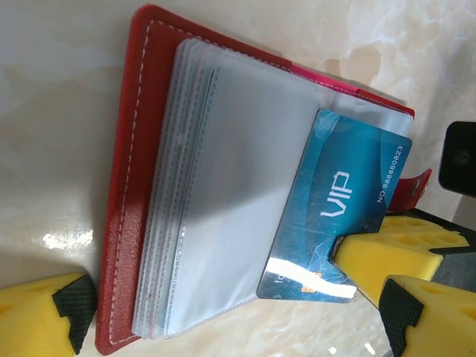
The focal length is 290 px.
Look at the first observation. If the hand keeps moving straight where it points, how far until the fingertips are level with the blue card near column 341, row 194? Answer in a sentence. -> It's 4.1 cm.
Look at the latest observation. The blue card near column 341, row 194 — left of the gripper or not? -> no
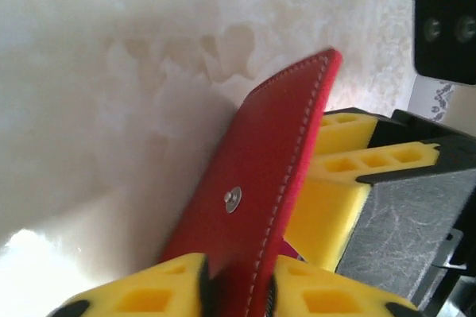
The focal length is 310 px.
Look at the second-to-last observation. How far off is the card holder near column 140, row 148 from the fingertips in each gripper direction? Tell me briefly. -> Approximately 2.7 cm left, 4.4 cm up and 0.8 cm forward.
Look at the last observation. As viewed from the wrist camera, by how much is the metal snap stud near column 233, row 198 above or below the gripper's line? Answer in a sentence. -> The metal snap stud near column 233, row 198 is 1.1 cm up.
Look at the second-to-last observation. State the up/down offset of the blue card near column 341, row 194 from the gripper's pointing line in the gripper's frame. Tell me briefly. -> Target offset 1.2 cm up.
